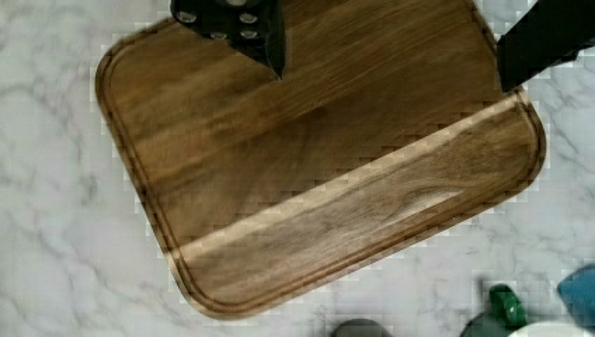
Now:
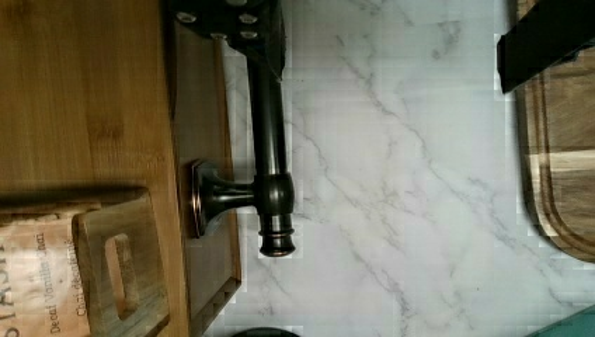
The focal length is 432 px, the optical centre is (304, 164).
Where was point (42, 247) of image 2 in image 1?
out of view
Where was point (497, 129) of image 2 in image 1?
[145, 241]
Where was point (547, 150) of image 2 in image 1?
[178, 246]
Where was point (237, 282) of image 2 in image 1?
out of view
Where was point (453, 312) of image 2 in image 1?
out of view
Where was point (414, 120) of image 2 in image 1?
[81, 255]
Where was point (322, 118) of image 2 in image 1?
[10, 278]
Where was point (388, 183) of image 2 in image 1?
[76, 312]
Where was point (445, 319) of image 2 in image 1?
out of view
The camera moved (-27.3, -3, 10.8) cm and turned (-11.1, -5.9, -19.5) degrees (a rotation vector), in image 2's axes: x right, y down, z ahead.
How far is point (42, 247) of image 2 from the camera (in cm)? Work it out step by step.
In image 1: out of view, so can't triangulate
Estimated depth ~ 21.0 cm
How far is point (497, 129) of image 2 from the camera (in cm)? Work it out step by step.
In image 1: (145, 241)
Lens distortion: small
Corrected for the turn = (145, 241) rotated by (11.1, 5.9, 19.5) degrees = (192, 109)
Shift in x = 192 - 497 = -305 px
Pixels from centre = 192 - 304 = -112 px
Depth = (focal length * move right - pixels from centre * move ahead) / shift = (432 * (-27.3) - (-112) * 10.8) / (-305) = (-11793.6 - (-1209.6)) / (-305) = -10584 / (-305) = 34.7 cm
